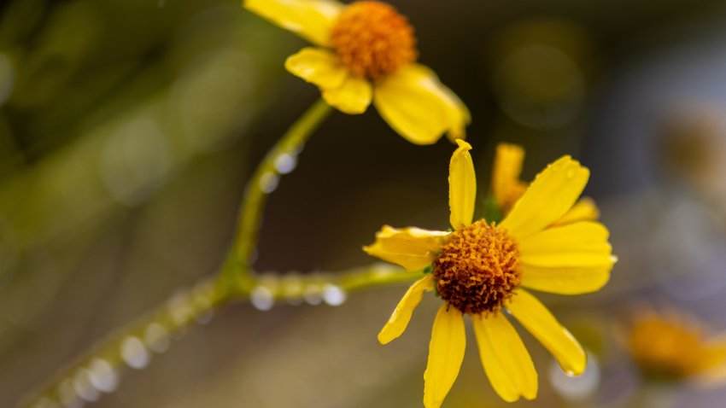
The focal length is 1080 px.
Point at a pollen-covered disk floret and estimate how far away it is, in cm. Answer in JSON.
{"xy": [477, 268], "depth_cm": 12.5}
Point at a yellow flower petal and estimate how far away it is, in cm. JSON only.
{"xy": [568, 247], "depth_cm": 12.4}
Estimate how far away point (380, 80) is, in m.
0.142
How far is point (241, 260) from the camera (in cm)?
13.1
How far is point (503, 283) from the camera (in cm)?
12.6
